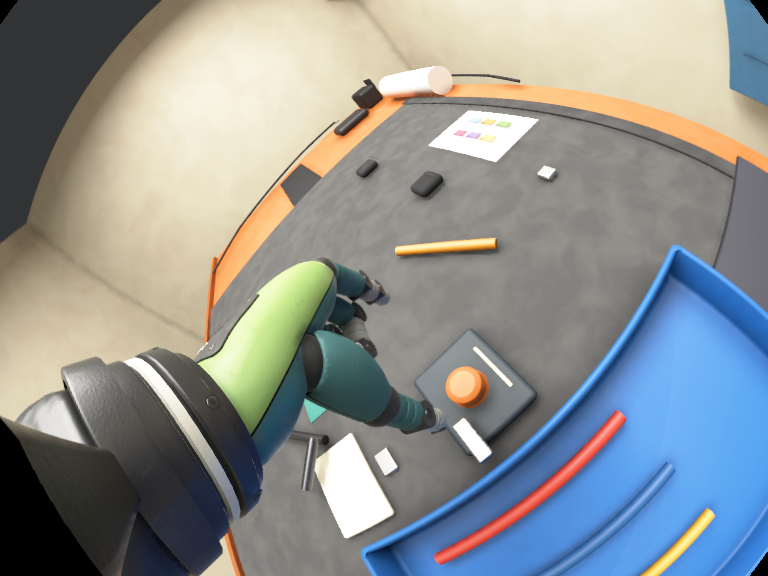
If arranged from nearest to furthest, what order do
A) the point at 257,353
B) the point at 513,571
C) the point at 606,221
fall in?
the point at 257,353, the point at 513,571, the point at 606,221

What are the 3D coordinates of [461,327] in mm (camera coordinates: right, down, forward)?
(99, 50, 345)

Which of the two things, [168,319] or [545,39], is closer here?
[545,39]

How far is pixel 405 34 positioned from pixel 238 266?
2328mm

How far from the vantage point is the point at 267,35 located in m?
1.50

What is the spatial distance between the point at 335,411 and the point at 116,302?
10.174 ft

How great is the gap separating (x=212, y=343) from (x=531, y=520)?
298 millimetres

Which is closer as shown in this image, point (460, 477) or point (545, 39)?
point (460, 477)

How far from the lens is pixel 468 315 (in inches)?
13.70

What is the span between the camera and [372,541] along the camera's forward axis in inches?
9.81

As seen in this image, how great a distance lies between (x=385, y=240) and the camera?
1.715 ft

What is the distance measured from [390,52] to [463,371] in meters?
2.90

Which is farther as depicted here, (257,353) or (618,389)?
(618,389)

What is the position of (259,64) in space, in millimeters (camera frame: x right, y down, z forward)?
(-1021, -1833, 1626)

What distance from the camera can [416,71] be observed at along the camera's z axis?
0.79m

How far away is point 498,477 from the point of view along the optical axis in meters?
0.20

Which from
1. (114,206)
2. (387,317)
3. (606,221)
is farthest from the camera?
(114,206)

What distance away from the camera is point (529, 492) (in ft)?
0.64

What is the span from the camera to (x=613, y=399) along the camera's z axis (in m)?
0.19

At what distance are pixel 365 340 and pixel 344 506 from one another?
0.28 metres

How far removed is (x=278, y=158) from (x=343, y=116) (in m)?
0.70

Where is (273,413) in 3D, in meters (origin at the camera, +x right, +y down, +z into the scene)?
(-0.032, 0.036, 0.071)

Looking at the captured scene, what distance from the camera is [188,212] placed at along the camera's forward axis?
200.8 centimetres
